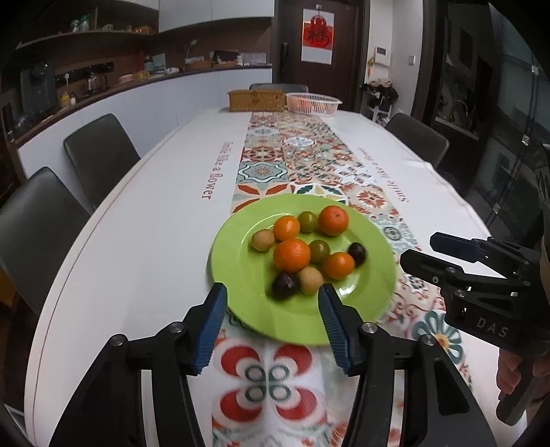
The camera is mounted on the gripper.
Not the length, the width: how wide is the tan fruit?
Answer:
25 millimeters.
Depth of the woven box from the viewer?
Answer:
807 millimeters.
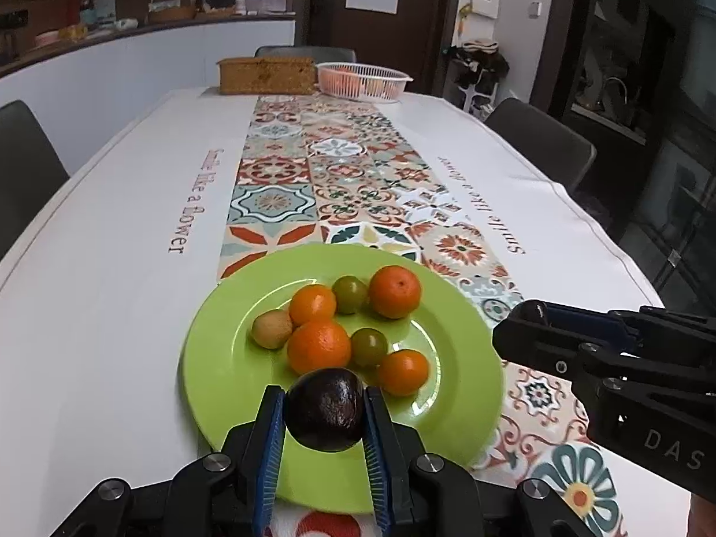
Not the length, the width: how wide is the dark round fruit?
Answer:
26 millimeters.
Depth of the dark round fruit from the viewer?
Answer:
105 millimeters.
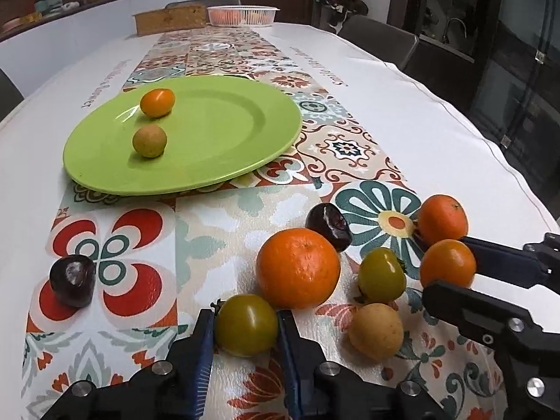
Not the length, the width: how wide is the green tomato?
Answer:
27 millimeters.
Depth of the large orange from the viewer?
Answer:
113 millimeters.
